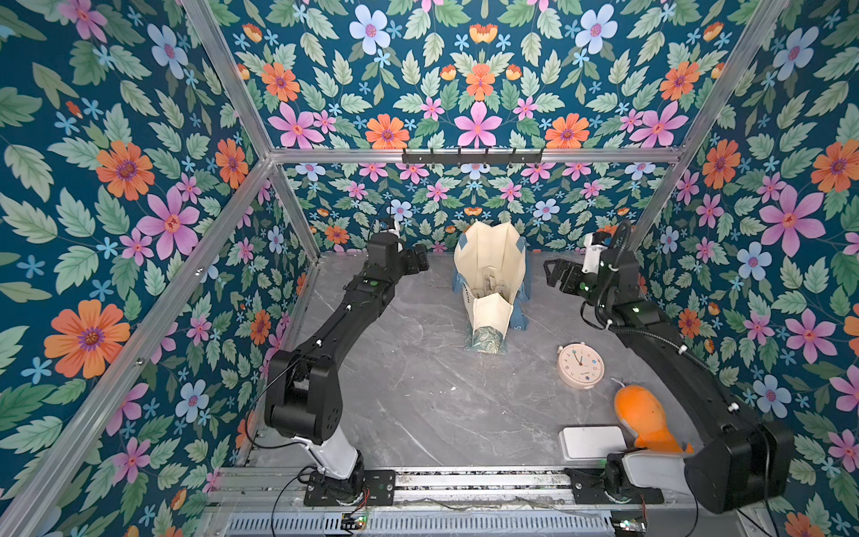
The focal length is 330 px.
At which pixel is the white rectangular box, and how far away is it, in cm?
(578, 443), 78.5 cm
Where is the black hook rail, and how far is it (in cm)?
(448, 158), 93.9 cm
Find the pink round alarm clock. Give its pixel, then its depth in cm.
(580, 365), 92.5 cm
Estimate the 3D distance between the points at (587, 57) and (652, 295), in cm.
77.5
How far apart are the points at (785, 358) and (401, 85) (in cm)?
105.6
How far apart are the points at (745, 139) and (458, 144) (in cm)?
69.4
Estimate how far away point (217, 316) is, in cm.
79.4
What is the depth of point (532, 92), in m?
0.825
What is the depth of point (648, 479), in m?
0.591
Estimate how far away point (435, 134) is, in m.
0.912
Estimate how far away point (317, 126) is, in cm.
89.7
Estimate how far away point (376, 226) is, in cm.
117.1
